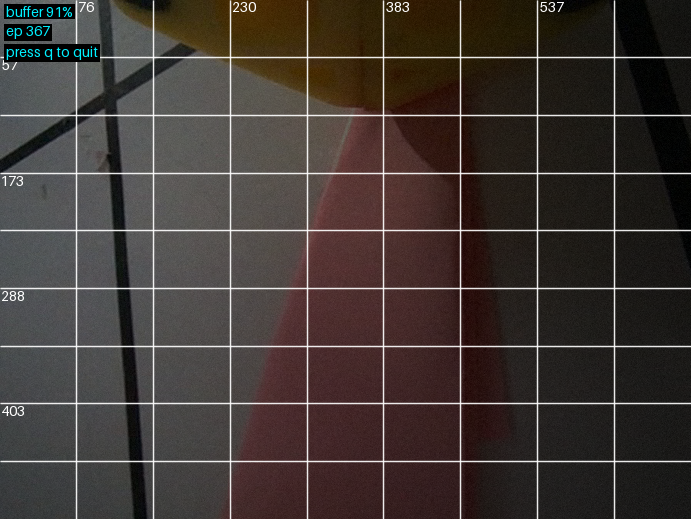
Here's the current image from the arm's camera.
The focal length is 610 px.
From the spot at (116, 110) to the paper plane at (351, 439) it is 90 mm.
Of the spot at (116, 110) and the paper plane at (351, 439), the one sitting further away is the spot at (116, 110).
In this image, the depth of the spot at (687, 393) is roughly 67 mm.
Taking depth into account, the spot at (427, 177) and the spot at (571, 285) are 26 mm apart.
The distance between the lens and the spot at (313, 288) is 97 mm.
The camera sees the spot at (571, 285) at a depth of 76 mm.
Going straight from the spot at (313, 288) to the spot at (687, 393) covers 55 mm.
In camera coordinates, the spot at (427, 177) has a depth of 89 mm.
